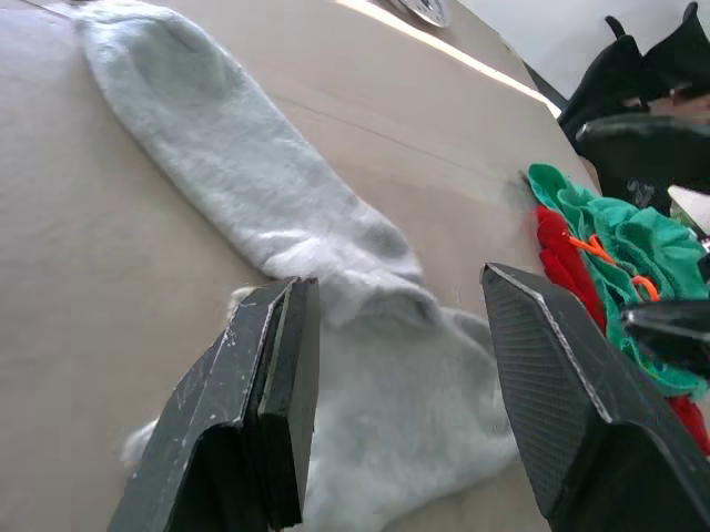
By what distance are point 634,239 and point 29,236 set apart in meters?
0.43

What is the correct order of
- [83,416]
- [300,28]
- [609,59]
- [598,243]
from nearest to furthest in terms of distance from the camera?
[83,416] < [300,28] < [598,243] < [609,59]

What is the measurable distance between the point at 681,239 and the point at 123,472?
0.46 metres

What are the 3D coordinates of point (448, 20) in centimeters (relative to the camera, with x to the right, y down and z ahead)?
(11.4, -30.0, 53.5)

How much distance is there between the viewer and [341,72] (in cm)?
28.2

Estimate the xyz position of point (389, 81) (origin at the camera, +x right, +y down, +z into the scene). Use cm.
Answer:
(2.5, -13.5, 32.4)

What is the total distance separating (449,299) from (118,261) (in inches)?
6.14

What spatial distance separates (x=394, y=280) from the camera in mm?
178

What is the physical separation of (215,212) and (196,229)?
0.01 metres

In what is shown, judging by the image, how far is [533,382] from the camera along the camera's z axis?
0.07 metres

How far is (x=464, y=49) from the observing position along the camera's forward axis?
528 millimetres

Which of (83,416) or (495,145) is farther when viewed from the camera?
(495,145)

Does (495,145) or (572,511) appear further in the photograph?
(495,145)

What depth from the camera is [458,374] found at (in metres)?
0.19

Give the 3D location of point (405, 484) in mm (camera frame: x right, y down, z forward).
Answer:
(17, 74, 146)

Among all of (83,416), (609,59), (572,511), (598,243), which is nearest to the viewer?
(572,511)

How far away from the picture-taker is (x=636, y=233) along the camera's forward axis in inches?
15.12

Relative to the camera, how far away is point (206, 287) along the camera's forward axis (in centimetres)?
14.2

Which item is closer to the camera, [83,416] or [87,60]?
[83,416]

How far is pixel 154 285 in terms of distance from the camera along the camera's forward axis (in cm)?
13.1

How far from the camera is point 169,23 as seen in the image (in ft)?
0.63

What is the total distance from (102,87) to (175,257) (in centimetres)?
7.3

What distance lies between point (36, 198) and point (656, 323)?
19.3cm
